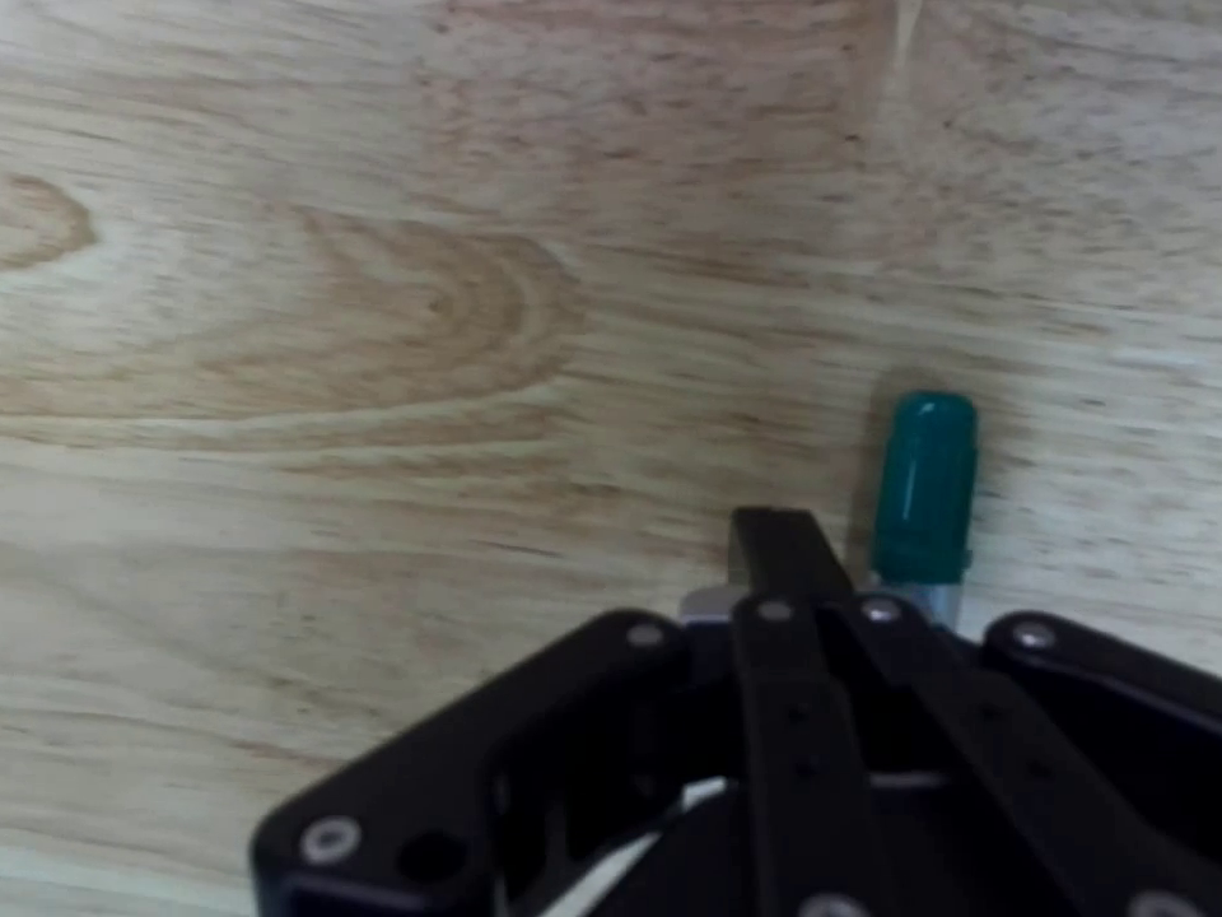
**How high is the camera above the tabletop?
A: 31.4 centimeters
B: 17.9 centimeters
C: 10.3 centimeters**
B

